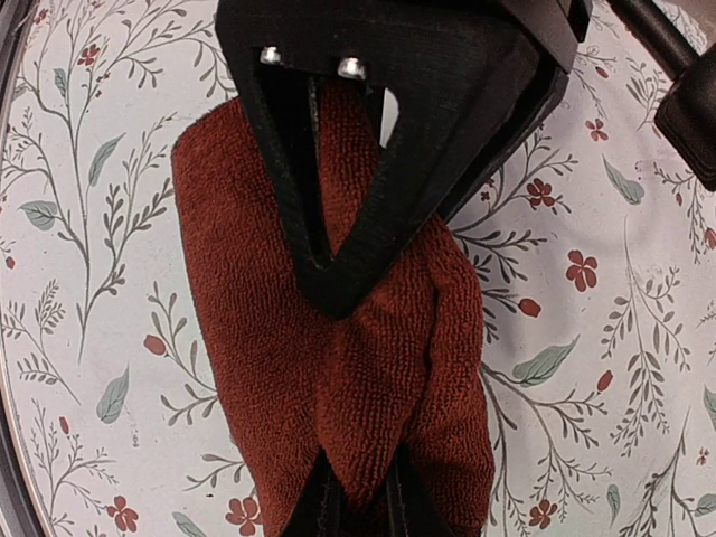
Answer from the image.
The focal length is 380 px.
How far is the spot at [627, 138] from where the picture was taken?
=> 146 millimetres, roughly.
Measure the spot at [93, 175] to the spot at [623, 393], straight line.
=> Estimated: 257 millimetres.
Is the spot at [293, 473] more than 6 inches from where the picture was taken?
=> no
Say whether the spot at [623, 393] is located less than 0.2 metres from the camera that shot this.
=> yes
